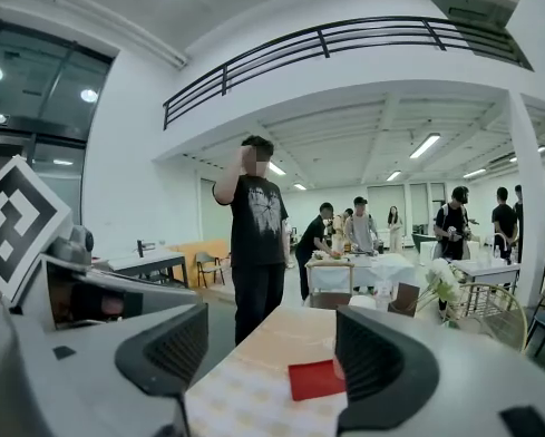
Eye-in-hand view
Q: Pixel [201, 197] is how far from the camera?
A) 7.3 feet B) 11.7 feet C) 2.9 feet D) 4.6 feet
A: B
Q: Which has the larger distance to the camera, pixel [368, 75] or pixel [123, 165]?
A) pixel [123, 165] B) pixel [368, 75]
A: A
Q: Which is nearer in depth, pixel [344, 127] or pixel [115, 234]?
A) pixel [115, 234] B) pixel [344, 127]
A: A
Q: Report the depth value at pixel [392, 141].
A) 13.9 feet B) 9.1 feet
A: B
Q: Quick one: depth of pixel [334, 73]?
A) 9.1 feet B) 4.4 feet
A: B
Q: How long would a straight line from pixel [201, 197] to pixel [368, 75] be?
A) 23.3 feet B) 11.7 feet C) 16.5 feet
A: B
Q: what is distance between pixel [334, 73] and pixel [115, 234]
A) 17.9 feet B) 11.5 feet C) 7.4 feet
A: B
